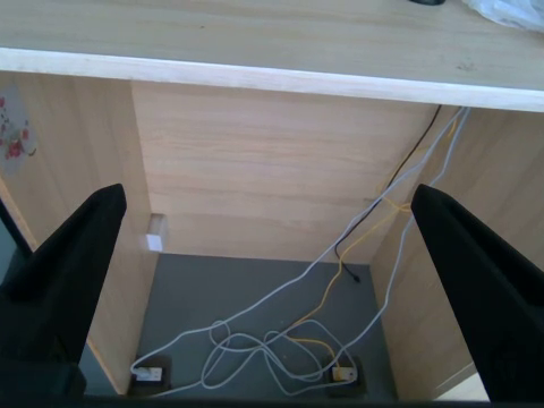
Ranking the point at (74, 183) and the point at (305, 197) by distance from the camera, which comes out farther?
the point at (305, 197)
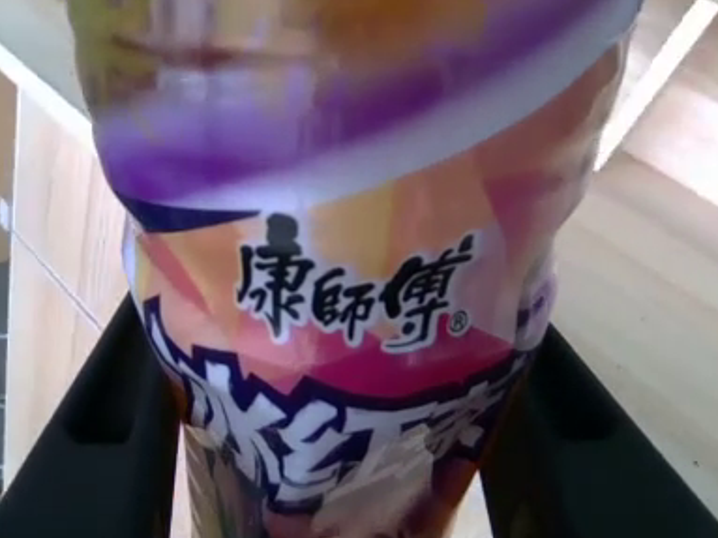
Ranking the point at (664, 291) and the point at (698, 94) by distance from the camera, which comes out farther?
the point at (698, 94)
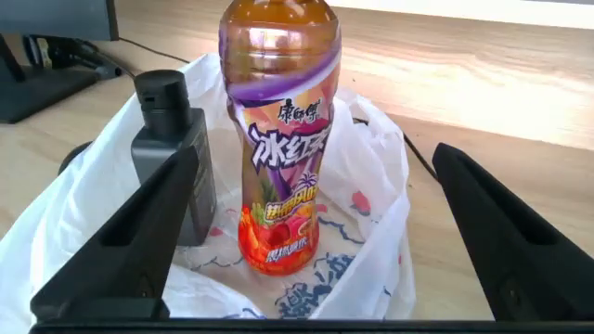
Ranking the point at (379, 208) and the point at (68, 112) by distance from the camera, which comes out farther?
the point at (68, 112)
